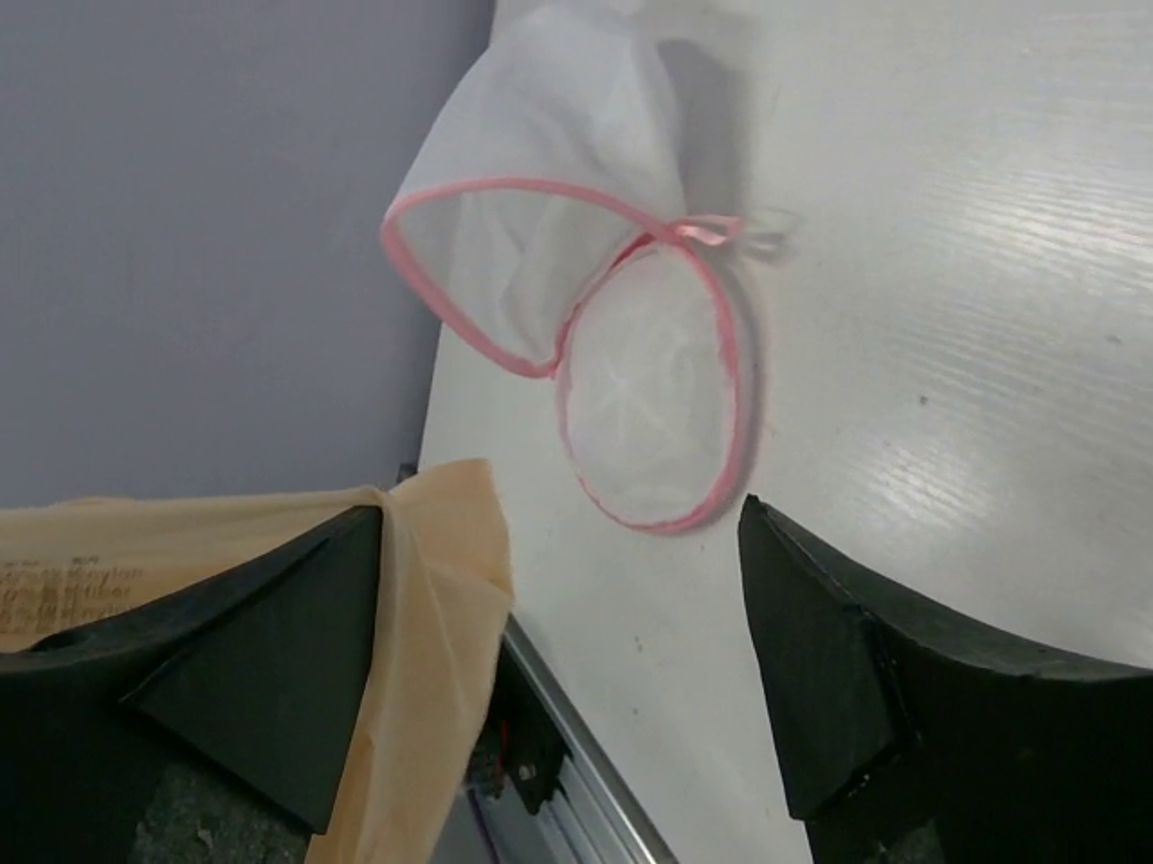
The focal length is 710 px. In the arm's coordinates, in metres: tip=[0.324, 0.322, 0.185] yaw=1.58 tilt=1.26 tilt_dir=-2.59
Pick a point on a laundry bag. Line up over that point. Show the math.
Laundry bag: at (537, 225)
Spot straight below the gripper: (1009, 504)
Offset right in the picture ~ -0.216 m
Offset up in the picture ~ 0.150 m
Picture right, in the arm's axes = (cos(yaw), sin(yaw)) = (cos(1.58), sin(1.58)) = (-0.009, 1.000)
Picture up, in the arm's axes = (-sin(yaw), cos(yaw)) = (-1.000, -0.009)
Move = offset right * picture right + offset up * picture up = -0.216 * (-0.009, 1.000) + 0.150 * (-1.000, -0.009) = (-0.148, -0.217) m
New position = tip + move = (0.324, 0.322) + (-0.148, -0.217) = (0.176, 0.105) m
Distance to move = sqrt((-0.148)**2 + (-0.217)**2) = 0.263 m
Already lined up (within 0.02 m)? 0.263 >= 0.02, so no
